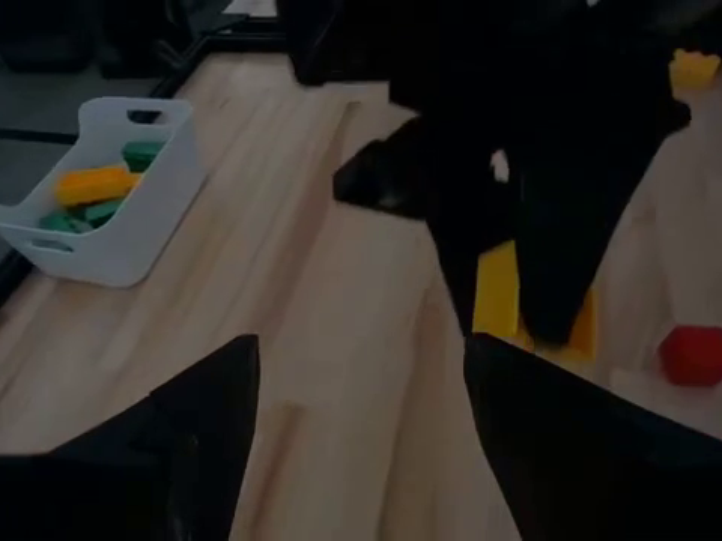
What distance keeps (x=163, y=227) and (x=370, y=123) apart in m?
0.27

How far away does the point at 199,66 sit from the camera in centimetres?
70.9

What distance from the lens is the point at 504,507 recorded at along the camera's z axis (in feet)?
1.01

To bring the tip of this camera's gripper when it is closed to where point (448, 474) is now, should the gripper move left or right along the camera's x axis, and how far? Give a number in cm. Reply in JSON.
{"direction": "right", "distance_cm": 5.6}

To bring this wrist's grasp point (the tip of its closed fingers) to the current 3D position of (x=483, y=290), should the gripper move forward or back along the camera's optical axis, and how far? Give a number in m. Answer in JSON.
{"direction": "forward", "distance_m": 0.049}

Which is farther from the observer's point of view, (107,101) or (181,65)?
(181,65)

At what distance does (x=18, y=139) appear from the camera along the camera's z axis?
2.22m

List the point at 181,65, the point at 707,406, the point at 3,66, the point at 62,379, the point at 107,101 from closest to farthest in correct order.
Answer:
the point at 707,406 → the point at 62,379 → the point at 107,101 → the point at 181,65 → the point at 3,66

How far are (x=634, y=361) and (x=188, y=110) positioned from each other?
454mm

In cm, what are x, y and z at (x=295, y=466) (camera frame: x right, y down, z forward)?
(-4.5, 13.5, 33.1)

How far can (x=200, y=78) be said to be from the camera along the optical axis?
686 millimetres

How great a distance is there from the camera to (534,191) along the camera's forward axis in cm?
14.2

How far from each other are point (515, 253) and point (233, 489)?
104 millimetres

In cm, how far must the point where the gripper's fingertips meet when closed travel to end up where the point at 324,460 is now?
25.1

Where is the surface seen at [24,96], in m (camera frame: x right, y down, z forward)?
(-1.810, -0.938, 2.472)

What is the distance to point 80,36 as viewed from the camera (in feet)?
8.00

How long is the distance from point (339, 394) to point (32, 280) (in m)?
0.34

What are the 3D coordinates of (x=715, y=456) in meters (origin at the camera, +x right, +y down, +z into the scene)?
(0.042, 0.022, 0.060)

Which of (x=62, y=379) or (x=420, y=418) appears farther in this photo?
(x=62, y=379)

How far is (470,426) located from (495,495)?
1.84 inches

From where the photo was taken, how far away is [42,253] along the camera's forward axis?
420mm

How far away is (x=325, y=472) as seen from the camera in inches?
12.92

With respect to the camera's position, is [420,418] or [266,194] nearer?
[420,418]

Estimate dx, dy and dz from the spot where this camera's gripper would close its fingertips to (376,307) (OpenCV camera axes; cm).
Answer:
(1.1, 1.1, 30.3)

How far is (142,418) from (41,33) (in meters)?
3.21

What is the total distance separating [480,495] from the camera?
31.5cm

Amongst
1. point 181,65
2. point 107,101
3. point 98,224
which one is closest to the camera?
point 98,224
